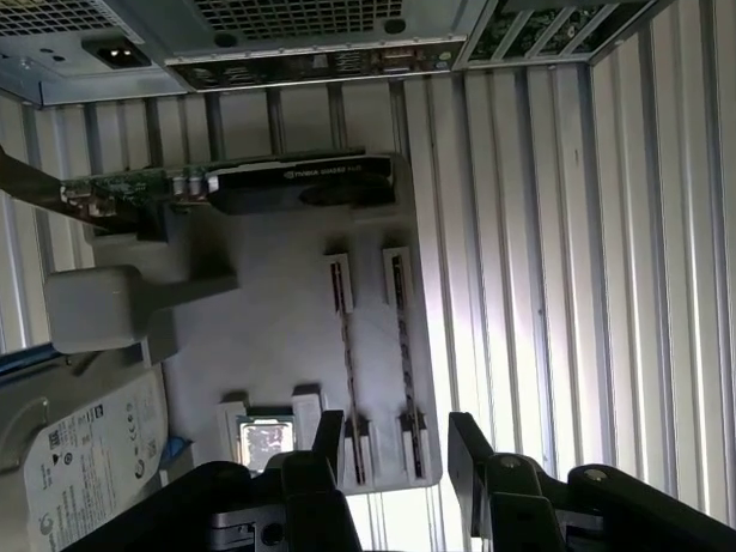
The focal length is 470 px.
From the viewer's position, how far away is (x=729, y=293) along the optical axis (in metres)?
0.31

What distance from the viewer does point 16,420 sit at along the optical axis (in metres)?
0.18

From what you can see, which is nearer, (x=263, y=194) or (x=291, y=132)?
(x=263, y=194)

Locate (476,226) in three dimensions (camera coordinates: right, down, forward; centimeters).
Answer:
(6.9, -3.1, 30.1)

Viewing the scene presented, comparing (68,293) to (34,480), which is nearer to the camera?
(68,293)

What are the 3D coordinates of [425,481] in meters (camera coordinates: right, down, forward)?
(0.037, 0.133, 0.303)

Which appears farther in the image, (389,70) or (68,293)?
(389,70)

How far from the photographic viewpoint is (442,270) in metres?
0.30

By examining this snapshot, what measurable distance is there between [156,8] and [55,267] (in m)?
0.19

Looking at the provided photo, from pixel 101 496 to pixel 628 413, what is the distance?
1.030 ft

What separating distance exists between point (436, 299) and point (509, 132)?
0.377 feet

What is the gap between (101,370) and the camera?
0.24m

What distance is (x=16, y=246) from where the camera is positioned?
0.30m

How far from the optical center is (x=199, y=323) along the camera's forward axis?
0.30 metres

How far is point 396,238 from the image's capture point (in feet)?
0.97

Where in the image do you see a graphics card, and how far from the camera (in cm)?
(280, 180), 22.3 cm

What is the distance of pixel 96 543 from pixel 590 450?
0.31 meters

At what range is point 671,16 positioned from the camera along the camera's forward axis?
0.29 meters
